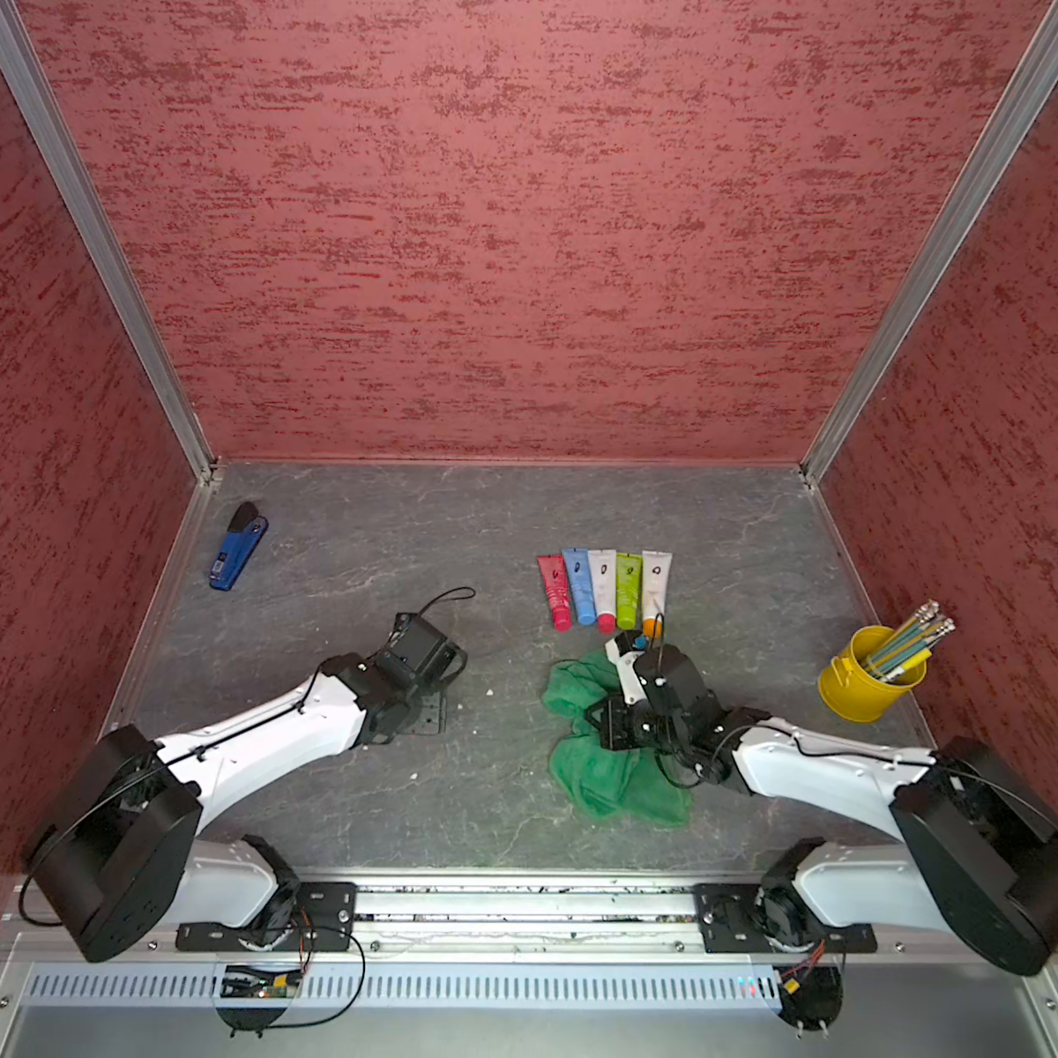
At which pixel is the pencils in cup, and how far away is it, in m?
(914, 641), 0.835 m
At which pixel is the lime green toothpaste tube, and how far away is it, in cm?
(629, 566), 107.1 cm
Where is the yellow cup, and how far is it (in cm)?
(845, 687), 86.9 cm
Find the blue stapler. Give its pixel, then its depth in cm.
(248, 528), 113.2 cm
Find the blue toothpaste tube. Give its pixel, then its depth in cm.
(577, 558), 108.5 cm
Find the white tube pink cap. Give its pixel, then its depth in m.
(603, 561), 1.076 m
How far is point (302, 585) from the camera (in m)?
1.055
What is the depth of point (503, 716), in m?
0.921
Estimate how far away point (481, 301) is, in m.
0.995
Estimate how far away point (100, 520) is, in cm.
94.3
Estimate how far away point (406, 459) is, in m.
1.268
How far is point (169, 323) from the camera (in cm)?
103.4
